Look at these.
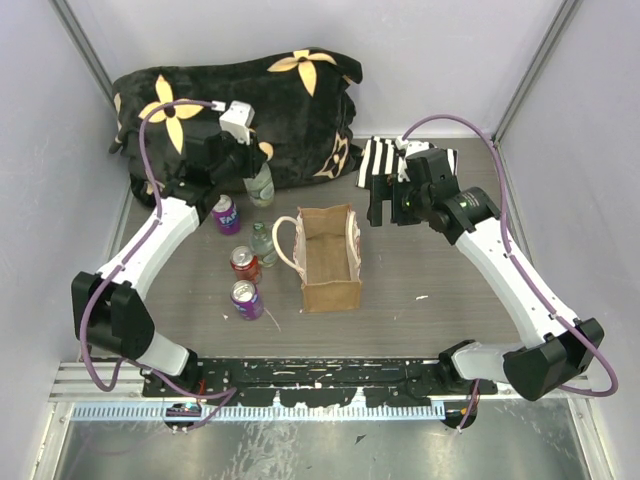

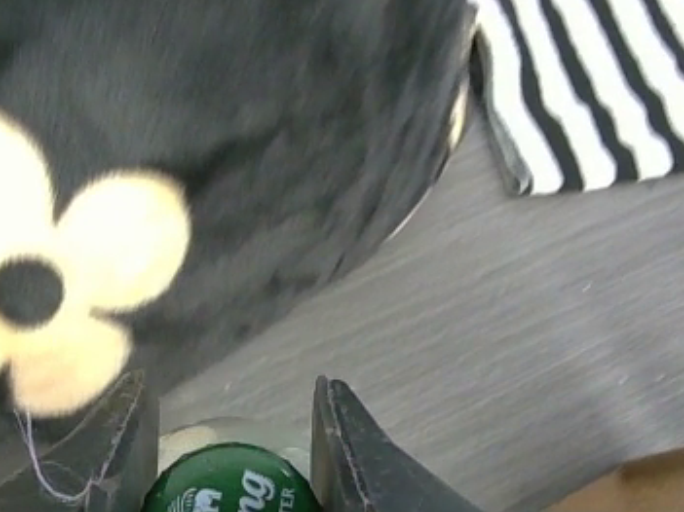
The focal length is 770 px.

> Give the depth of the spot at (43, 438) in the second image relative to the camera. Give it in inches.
10.4
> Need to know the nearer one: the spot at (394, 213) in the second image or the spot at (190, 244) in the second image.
spot at (190, 244) in the second image
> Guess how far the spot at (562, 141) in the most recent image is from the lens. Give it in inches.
19.5
